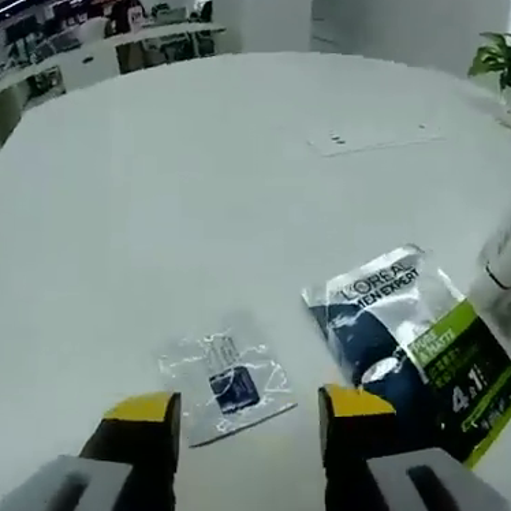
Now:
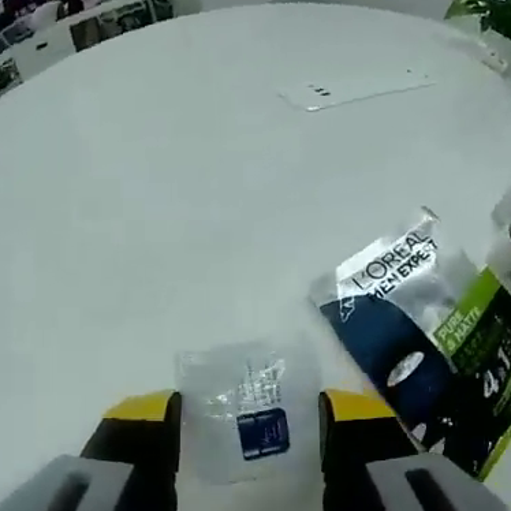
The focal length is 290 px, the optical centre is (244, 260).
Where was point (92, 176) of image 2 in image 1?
[130, 184]
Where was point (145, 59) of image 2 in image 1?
[186, 90]
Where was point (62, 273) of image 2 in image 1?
[93, 257]
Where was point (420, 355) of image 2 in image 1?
[393, 362]
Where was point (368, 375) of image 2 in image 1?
[344, 370]
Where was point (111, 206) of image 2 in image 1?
[144, 211]
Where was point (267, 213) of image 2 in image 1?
[275, 233]
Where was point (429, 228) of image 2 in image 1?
[414, 260]
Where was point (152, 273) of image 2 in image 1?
[172, 267]
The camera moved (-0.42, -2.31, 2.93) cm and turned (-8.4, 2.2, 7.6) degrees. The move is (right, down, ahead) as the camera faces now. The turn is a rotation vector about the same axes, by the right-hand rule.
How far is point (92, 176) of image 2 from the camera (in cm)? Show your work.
Same point in image 1: (130, 184)
Lens distortion: too large to triangulate
Depth by eye: about 19.8 cm
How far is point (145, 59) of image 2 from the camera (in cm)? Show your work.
Same point in image 1: (186, 90)
Lens distortion: too large to triangulate
Depth by eye: about 33.5 cm
